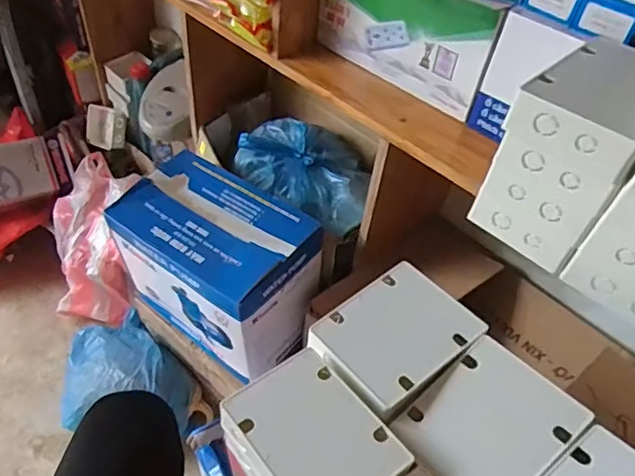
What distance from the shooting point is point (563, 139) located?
1.663 ft

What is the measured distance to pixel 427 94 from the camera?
2.521ft

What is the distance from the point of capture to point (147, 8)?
4.756ft

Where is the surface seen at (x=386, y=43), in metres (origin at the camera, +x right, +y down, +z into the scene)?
(0.087, -0.265, 0.780)

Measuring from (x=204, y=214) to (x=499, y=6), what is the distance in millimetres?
494

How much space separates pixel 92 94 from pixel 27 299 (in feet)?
2.070

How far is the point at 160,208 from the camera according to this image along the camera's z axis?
2.900 ft

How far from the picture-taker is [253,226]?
854mm

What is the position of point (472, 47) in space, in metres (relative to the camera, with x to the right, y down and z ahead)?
(0.174, -0.223, 0.690)

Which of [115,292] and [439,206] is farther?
[115,292]

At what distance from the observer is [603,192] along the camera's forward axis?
1.679ft

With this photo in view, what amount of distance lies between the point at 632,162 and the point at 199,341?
73.7 cm

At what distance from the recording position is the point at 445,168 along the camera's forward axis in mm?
717

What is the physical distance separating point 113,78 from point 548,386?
1380mm

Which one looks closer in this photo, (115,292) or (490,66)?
(490,66)

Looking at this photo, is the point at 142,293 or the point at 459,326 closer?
the point at 459,326

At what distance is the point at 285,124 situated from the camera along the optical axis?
1.051 m

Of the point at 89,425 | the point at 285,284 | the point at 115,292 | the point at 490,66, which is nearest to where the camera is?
the point at 89,425

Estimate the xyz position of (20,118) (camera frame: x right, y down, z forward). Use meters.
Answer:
(-0.879, -0.357, 1.489)

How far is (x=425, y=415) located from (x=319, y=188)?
1.835 feet

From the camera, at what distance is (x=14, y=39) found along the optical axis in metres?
1.427

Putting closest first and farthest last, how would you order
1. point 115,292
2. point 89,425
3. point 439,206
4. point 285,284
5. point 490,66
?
point 89,425
point 490,66
point 285,284
point 439,206
point 115,292

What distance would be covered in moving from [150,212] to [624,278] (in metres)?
0.648
